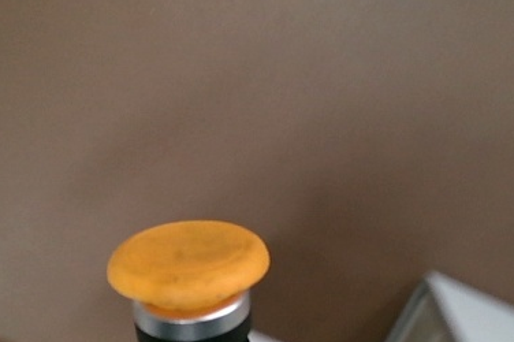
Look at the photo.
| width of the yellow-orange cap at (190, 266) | 3.8 cm |
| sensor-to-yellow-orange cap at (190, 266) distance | 12.2 cm |
